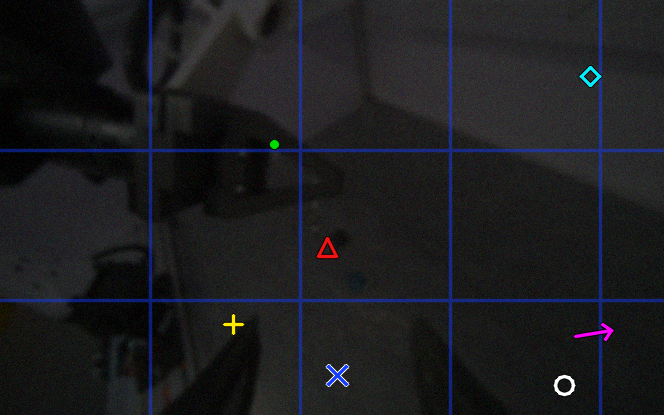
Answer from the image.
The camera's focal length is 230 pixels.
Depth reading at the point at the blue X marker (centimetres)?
32.2

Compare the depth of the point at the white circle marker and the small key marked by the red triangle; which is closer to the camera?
point at the white circle marker

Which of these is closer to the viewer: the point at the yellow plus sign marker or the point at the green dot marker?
point at the green dot marker

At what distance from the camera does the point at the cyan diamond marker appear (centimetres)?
38.5

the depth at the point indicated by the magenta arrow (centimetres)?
28.9

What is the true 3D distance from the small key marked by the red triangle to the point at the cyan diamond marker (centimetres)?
52.3

